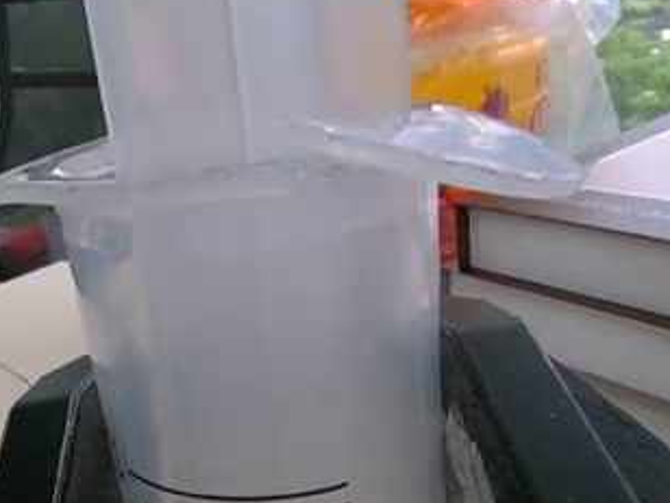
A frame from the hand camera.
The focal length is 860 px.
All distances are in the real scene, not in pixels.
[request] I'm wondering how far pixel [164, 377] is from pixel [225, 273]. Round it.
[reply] 1 centimetre.
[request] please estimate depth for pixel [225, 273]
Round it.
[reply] 7 centimetres.
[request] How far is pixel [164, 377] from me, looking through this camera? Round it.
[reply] 7 centimetres.
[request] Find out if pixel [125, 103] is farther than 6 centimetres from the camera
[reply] Yes.
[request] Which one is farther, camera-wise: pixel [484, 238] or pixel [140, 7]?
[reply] Pixel [484, 238].
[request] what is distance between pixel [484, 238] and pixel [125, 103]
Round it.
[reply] 33 centimetres.
